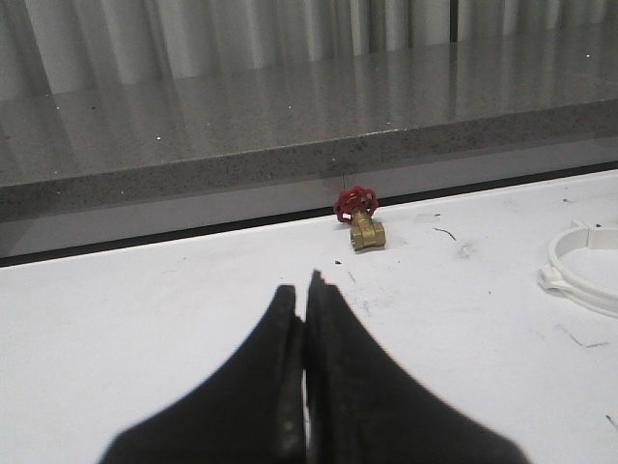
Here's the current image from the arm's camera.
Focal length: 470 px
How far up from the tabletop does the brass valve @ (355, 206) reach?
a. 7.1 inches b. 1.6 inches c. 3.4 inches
b. 1.6 inches
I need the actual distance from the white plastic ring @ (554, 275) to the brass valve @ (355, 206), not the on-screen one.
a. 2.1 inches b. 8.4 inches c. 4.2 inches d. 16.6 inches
b. 8.4 inches
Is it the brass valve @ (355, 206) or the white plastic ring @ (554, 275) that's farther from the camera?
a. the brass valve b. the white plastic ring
a. the brass valve
